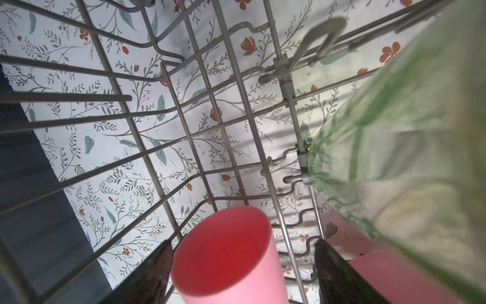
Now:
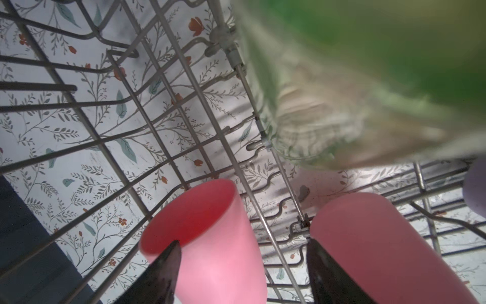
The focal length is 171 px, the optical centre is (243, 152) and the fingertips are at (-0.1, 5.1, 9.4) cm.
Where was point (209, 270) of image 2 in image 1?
out of view
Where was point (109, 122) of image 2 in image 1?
[146, 123]
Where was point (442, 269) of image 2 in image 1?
out of view
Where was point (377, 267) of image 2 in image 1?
out of view
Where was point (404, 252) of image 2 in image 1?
out of view
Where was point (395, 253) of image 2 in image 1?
out of view
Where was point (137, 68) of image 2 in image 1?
[182, 77]
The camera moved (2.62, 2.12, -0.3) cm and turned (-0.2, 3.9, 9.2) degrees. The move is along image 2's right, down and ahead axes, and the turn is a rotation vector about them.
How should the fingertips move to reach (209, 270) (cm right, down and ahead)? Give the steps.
Same point in image 1: out of view, so can't triangulate
Estimated depth ≈ 10.1 cm
Right of the camera ≈ -2.0 cm
Down from the camera ≈ 6.6 cm
Offset = (right, down, depth) - fingertips = (-2.0, 6.6, 10.1) - (-0.1, 5.1, 9.4) = (-1.9, 1.5, 0.7) cm
Would the fingertips close on that exact spot? maybe
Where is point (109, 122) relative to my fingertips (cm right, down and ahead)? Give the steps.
Same point in image 1: (146, 123)
Lens distortion: small, but non-square pixels can throw off triangulation
Estimated depth ≈ 22.1 cm
Right of the camera ≈ -17.4 cm
Down from the camera ≈ -3.6 cm
Offset = (right, down, depth) - fingertips = (-17.4, -3.6, 22.1) - (-0.1, 5.1, 9.4) = (-17.3, -8.7, 12.7) cm
Would the fingertips close on that exact spot? no
